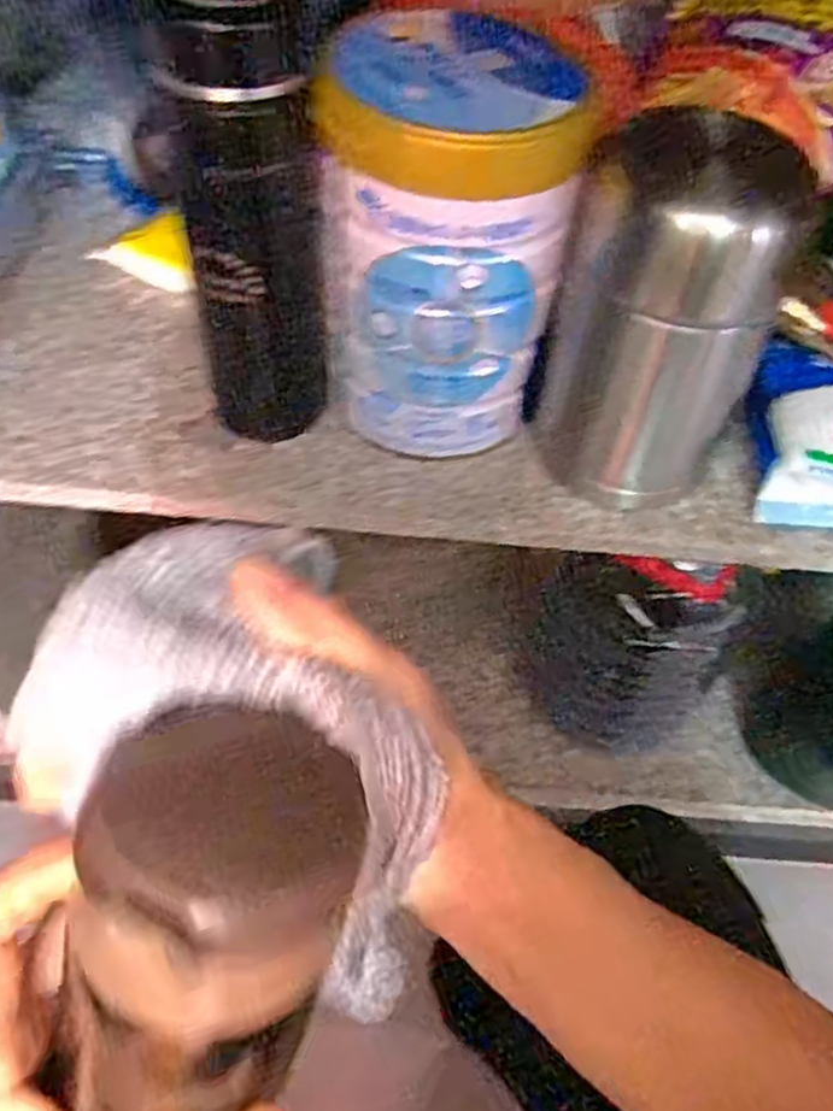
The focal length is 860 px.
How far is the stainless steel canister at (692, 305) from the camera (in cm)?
43.0
